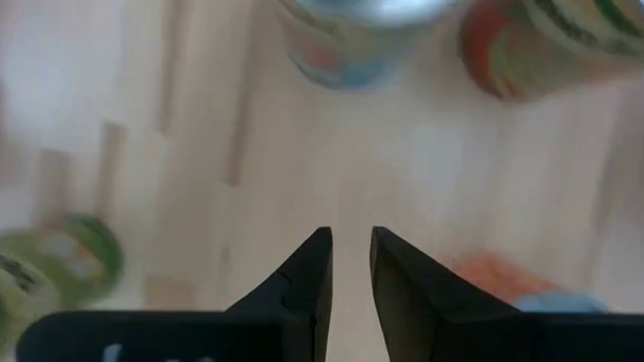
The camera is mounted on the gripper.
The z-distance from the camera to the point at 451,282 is seven centimetres.
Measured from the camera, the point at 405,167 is twenty-four centimetres away.
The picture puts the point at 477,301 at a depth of six centimetres.
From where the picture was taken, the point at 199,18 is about twenty-three centimetres away.
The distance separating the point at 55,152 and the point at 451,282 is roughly twenty-eight centimetres.
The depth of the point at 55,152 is twenty-four centimetres.
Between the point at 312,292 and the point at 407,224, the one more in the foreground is the point at 312,292.
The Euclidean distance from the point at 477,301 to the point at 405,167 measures eighteen centimetres.
